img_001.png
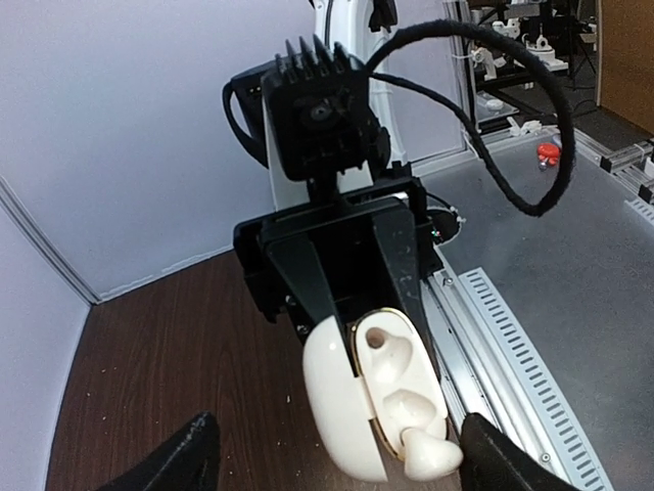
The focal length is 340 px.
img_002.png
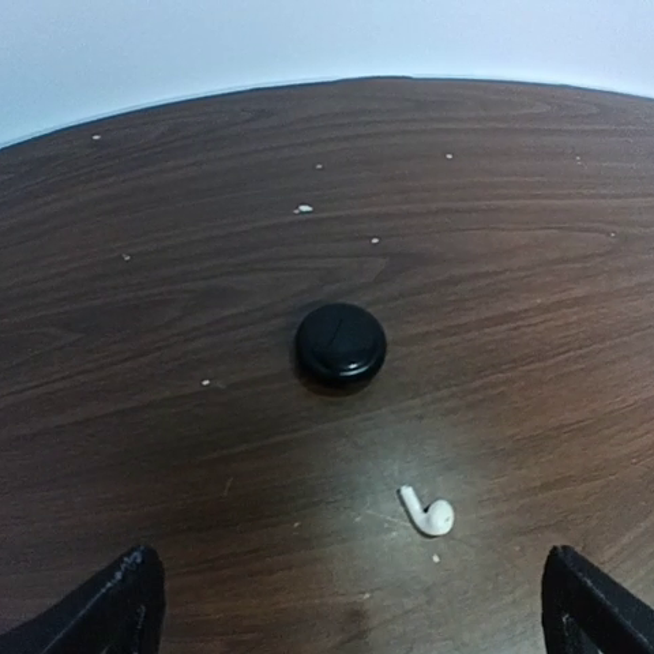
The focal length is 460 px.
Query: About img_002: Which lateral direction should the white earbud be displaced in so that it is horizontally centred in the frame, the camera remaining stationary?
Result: left
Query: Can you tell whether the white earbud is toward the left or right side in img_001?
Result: right
